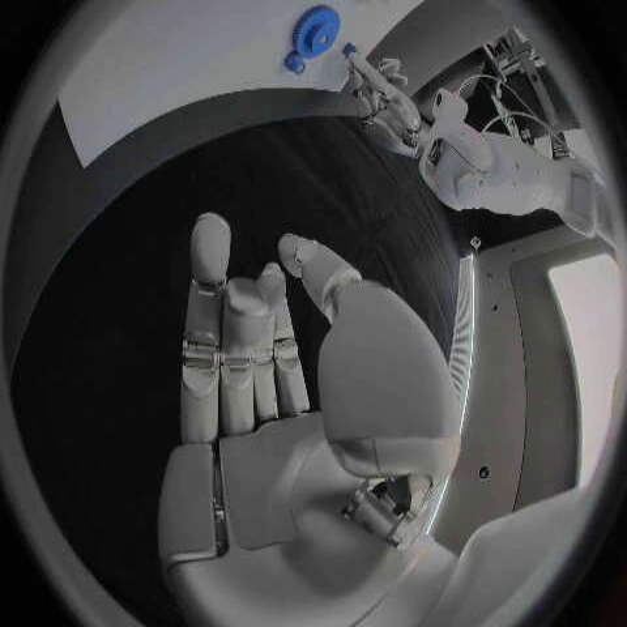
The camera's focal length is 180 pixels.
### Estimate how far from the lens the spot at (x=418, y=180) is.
About 146.9 cm.

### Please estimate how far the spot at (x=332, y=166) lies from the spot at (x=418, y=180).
About 133.1 cm.

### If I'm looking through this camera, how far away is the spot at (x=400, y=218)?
About 115.7 cm.

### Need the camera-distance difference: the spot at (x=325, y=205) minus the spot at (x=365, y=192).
About -17.0 cm.

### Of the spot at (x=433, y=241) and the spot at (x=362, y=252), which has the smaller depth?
The spot at (x=362, y=252).

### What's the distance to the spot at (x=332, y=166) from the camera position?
About 82.5 cm.

